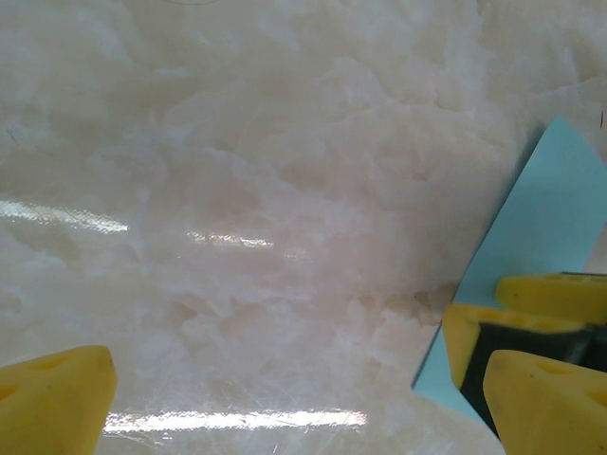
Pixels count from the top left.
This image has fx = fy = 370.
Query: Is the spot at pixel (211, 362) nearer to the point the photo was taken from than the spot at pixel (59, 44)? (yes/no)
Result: No.
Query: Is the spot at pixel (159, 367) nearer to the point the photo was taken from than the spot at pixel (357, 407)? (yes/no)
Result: Yes.
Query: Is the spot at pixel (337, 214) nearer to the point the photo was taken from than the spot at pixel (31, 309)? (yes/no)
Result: No.
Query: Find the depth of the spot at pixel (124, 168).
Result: 15.8 cm.
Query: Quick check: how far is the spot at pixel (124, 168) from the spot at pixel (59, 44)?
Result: 5.4 cm.
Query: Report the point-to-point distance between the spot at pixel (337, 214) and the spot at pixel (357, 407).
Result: 10.7 cm.
